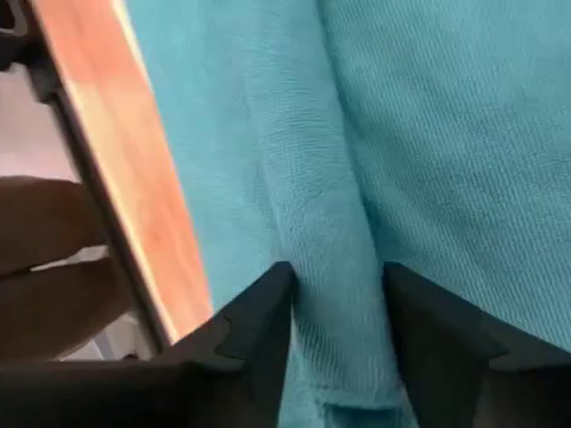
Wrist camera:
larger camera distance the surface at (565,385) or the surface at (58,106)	the surface at (58,106)
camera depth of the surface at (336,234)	102 millimetres
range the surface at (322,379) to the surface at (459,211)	59 millimetres
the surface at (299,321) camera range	103 millimetres
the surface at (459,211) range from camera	105 millimetres
